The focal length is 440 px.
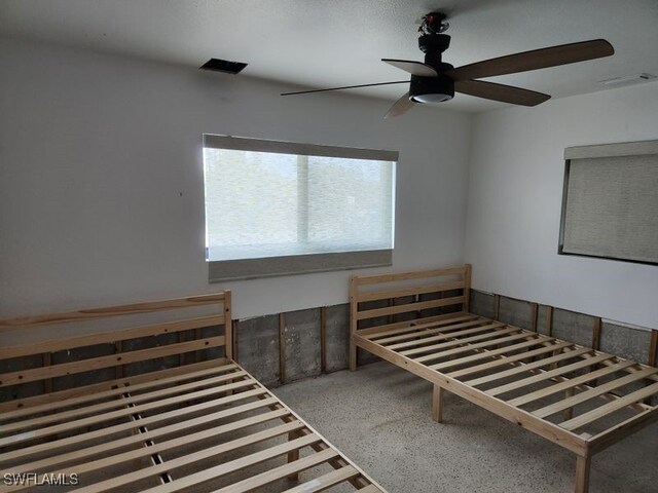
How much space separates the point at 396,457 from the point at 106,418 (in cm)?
154

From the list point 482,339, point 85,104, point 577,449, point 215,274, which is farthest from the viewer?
point 482,339

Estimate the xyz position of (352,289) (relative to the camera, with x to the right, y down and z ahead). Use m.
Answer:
(0.19, 0.35, 3.54)

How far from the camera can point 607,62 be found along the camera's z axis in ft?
8.18

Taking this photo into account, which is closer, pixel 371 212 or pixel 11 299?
pixel 11 299

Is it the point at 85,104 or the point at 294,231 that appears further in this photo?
the point at 294,231

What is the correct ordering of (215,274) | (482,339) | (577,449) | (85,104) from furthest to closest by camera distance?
(482,339) → (215,274) → (85,104) → (577,449)

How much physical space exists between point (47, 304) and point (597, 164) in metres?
3.76

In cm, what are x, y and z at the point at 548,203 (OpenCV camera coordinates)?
(178, -35, 355)

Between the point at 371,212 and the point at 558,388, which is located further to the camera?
the point at 371,212

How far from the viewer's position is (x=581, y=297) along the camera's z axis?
3352 mm

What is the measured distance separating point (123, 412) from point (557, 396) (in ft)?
9.48

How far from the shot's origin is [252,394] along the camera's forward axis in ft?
8.12

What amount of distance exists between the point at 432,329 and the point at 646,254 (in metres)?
1.62

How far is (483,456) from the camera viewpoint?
2.47 metres

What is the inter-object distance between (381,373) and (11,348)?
2.52 m

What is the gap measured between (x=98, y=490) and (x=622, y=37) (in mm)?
3034

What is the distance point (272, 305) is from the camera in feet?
10.6

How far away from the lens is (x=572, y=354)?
3.13 meters

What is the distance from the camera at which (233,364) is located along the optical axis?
2.89m

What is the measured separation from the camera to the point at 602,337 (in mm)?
3242

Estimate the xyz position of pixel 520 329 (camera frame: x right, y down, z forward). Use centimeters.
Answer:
(162, 70, 370)

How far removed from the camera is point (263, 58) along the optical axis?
252 centimetres
